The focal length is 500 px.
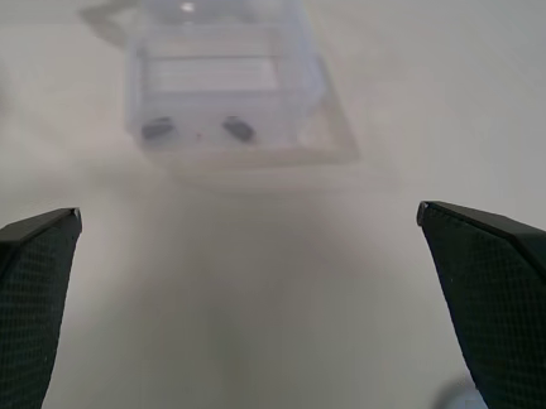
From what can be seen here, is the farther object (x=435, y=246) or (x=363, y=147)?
(x=363, y=147)

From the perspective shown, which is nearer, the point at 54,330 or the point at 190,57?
the point at 54,330

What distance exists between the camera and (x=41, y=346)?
3.03 inches

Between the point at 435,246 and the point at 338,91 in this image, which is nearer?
the point at 435,246

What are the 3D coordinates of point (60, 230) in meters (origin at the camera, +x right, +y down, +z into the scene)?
(-0.039, 0.005, 0.089)

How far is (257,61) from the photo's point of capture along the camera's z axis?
33.5cm

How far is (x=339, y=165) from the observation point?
11.36 inches

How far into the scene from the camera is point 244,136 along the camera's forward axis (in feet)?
0.96

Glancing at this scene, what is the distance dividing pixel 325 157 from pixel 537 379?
224 millimetres

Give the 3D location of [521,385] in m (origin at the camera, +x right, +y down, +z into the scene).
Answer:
(0.034, 0.025, 0.076)

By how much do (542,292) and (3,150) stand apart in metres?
0.27

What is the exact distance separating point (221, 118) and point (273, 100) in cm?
3.6

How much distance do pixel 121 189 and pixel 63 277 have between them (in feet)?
0.57

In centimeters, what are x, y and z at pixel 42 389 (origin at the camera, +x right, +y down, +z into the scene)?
(-3.7, 3.0, 7.8)

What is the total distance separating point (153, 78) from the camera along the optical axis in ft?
1.03

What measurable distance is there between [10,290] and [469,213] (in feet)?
0.25

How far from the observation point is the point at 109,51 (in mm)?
323

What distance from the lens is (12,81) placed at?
11.65 inches

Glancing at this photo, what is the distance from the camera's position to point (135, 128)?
0.938ft

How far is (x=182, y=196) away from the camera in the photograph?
10.27 inches

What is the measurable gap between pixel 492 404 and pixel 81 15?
0.35 metres
